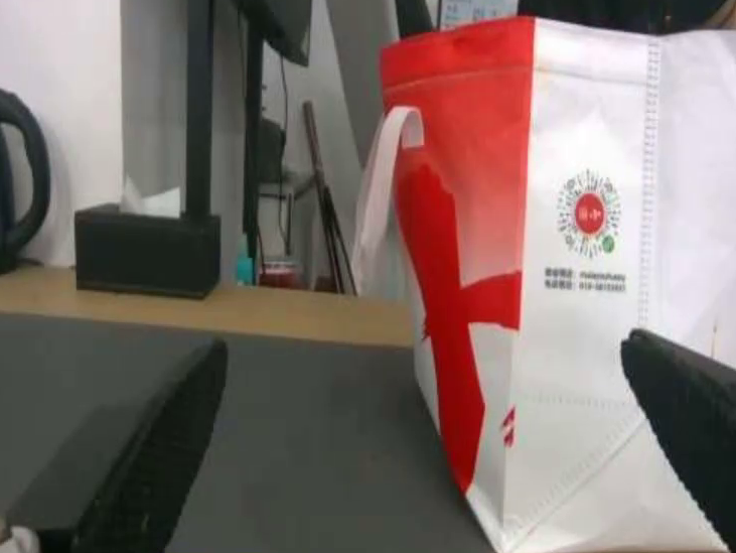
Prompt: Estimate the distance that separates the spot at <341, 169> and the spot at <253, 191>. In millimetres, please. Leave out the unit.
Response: 1558

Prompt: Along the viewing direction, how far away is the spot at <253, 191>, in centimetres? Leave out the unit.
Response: 150.5

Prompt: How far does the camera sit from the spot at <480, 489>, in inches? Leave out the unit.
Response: 14.2

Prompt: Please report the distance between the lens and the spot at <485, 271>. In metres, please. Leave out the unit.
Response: 0.339

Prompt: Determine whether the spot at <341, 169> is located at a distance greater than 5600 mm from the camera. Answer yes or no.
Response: no

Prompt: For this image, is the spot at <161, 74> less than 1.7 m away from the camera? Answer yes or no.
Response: yes

